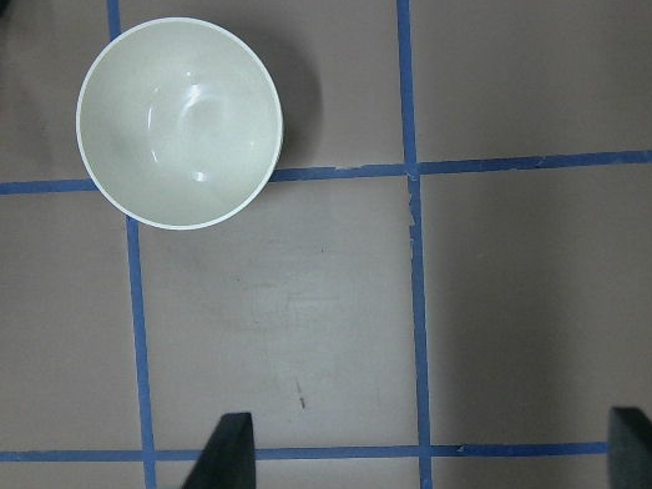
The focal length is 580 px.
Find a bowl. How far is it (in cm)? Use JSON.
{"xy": [180, 122], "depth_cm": 47.5}
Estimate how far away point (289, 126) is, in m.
0.475
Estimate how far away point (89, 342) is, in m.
0.499
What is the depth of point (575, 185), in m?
0.464
